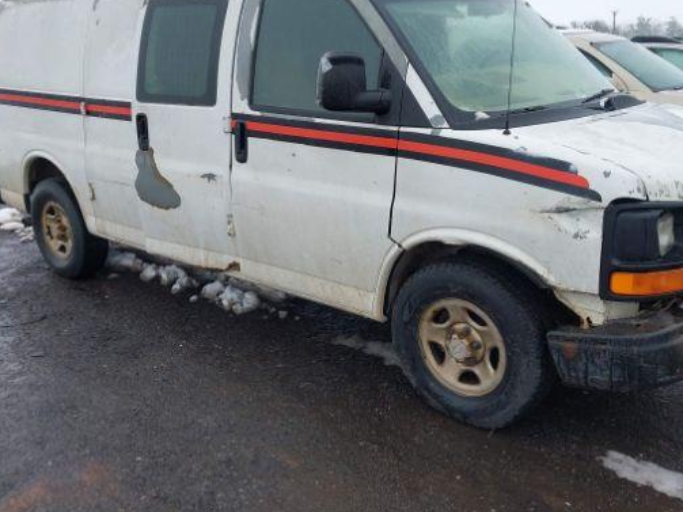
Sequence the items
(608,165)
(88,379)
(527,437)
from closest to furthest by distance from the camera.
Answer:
(608,165) → (527,437) → (88,379)

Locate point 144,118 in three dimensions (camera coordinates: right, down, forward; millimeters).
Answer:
(-1231, -861, 4507)

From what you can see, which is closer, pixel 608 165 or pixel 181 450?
pixel 608 165

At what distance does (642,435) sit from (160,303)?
3397 millimetres

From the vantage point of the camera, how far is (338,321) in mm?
4832

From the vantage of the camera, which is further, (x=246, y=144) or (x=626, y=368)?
(x=246, y=144)

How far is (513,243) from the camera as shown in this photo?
3.01m

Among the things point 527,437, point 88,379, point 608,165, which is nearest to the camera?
point 608,165

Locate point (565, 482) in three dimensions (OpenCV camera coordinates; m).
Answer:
(0.96, 0.97, 3.05)

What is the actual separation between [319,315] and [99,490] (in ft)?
6.84

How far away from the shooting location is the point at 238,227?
4.15m

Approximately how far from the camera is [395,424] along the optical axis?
354cm

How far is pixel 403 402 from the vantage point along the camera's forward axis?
3748 mm

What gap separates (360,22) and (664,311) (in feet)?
6.43

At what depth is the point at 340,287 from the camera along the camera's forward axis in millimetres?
3792

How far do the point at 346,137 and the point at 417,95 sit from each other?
0.43 meters

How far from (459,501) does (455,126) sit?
5.29 feet

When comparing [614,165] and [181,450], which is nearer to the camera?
[614,165]

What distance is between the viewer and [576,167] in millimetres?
2804

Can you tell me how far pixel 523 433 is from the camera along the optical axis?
3.41 metres

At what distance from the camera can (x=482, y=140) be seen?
3.06m

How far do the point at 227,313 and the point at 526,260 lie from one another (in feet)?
8.59

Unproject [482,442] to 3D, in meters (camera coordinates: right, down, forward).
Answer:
(0.67, 0.88, 3.35)
